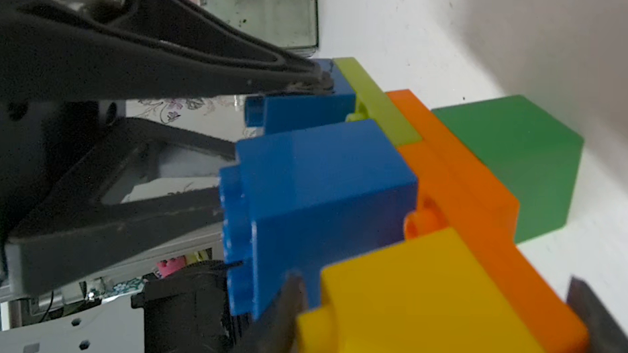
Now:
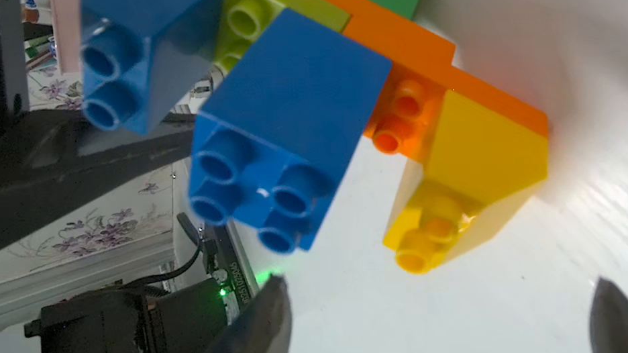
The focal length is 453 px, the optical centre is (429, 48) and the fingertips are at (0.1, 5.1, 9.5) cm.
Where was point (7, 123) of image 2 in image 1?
[96, 136]
